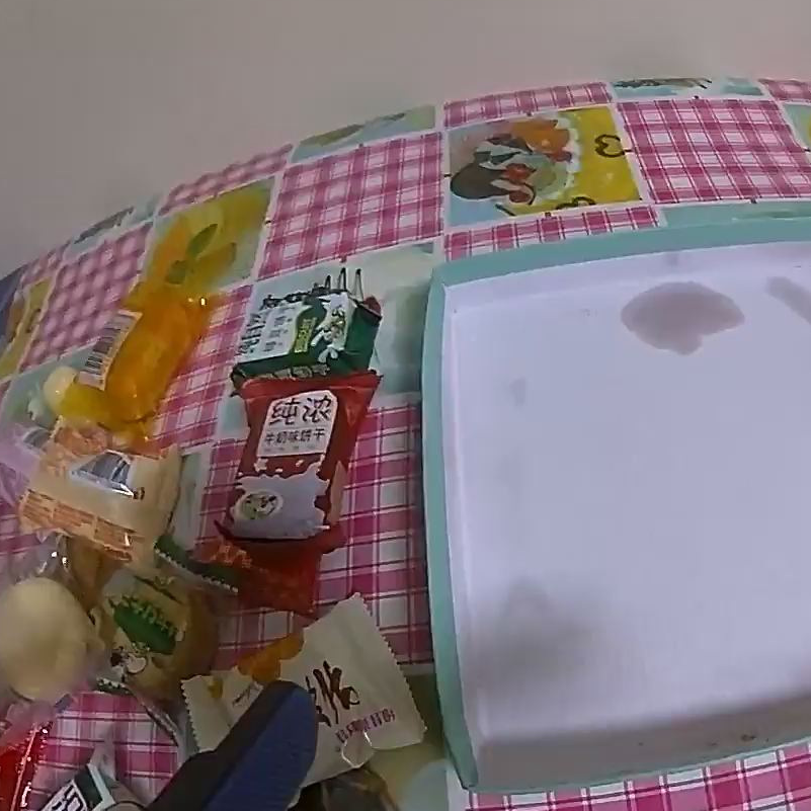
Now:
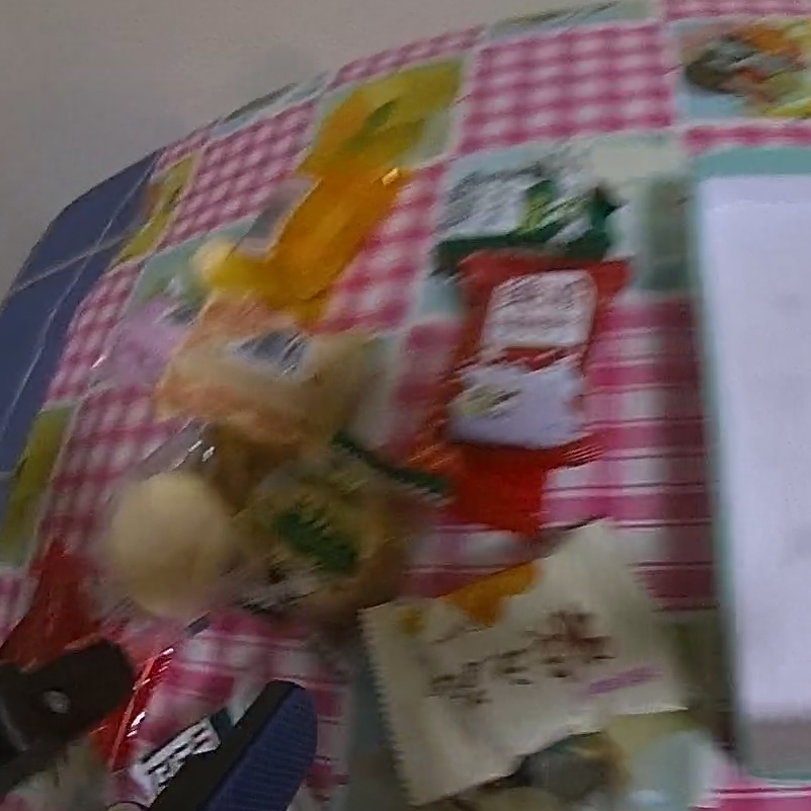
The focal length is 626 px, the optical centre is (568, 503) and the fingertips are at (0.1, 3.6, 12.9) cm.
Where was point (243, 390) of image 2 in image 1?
[84, 506]
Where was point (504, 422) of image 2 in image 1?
[268, 522]
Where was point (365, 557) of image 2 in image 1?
[178, 639]
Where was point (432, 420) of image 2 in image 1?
[224, 523]
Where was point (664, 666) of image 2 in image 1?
[405, 708]
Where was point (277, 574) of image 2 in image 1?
[117, 657]
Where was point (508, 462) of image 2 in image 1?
[277, 554]
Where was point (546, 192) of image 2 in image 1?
[314, 316]
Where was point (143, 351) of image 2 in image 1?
[8, 472]
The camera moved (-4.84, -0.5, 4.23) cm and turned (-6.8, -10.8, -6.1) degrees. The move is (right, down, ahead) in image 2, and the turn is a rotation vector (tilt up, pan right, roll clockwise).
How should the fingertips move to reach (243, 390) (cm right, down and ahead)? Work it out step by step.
In image 1: (84, 506)
Lens distortion: too large to triangulate
Estimated depth ≈ 21.5 cm
Right of the camera ≈ -12.5 cm
Down from the camera ≈ -4.4 cm
From the fingertips = (right, down, depth) - fingertips = (-12.5, -4.4, 21.5) - (0.1, 3.6, 12.9) = (-12.6, -8.0, 8.6) cm
Is that point where the fingertips would close? no
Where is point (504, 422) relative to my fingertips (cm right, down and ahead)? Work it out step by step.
In image 1: (268, 522)
Lens distortion: too large to triangulate
Estimated depth ≈ 18.2 cm
Right of the camera = (x - centre x) · depth / focal length = (504 - 568) · 18.2 / 626 = -1.9 cm
Down from the camera = (y - centre y) · depth / focal length = (422 - 503) · 18.2 / 626 = -2.4 cm
From the fingertips = (right, down, depth) - fingertips = (-1.9, -2.4, 18.2) - (0.1, 3.6, 12.9) = (-2.0, -6.0, 5.3) cm
Is that point where the fingertips would close? no
